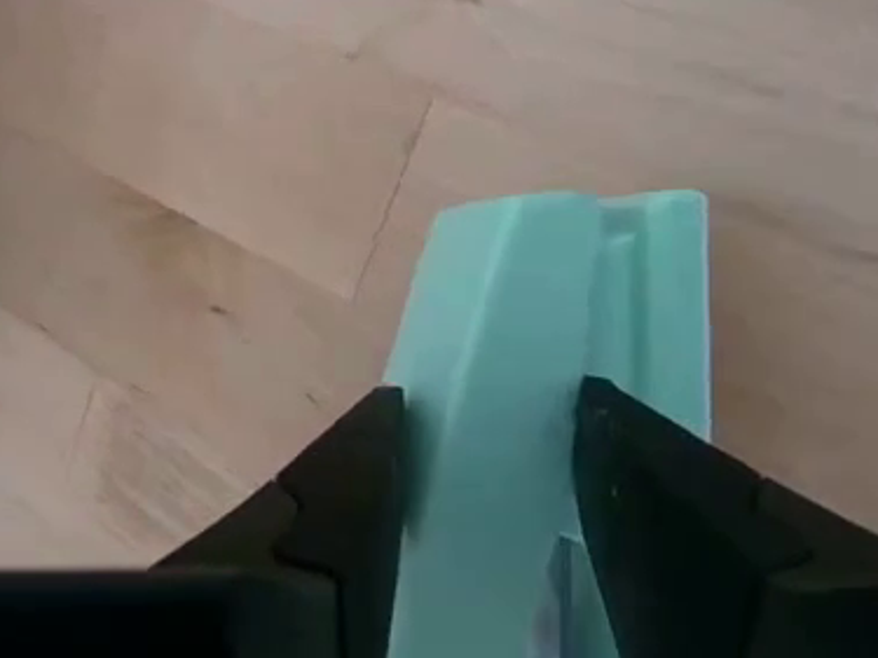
Gripper-to-pale green stapler at (563, 364) alignment offset, please.
Right 1.1 centimeters, up 0.7 centimeters
